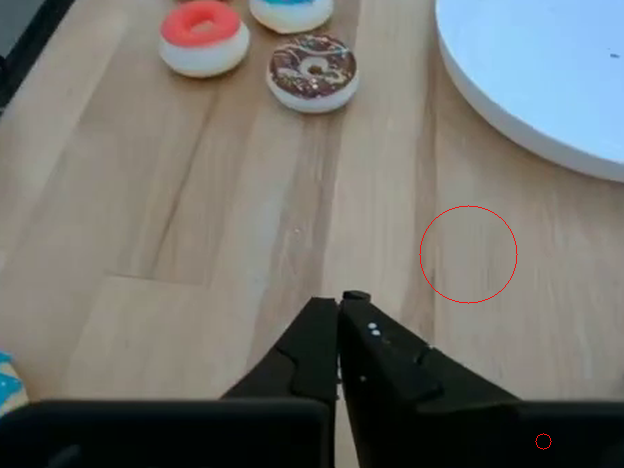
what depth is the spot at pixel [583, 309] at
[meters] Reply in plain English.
About 0.182 m.
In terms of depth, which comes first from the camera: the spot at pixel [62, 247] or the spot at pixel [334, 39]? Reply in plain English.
Should be the spot at pixel [62, 247].
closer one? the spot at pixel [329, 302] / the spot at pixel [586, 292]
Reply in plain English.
Should be the spot at pixel [329, 302].
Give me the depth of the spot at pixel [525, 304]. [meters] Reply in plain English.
That's 0.182 m.
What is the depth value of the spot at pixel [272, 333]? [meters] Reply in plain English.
It's 0.175 m away.
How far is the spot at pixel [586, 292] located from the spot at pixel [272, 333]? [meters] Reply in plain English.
Around 0.128 m.
